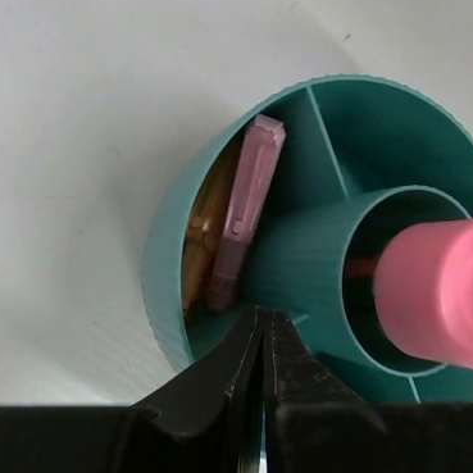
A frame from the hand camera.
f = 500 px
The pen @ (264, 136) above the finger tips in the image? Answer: Yes.
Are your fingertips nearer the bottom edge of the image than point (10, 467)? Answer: No.
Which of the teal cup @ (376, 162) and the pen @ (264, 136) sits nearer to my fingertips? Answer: Between the teal cup @ (376, 162) and the pen @ (264, 136), my fingertips are closest to the pen.
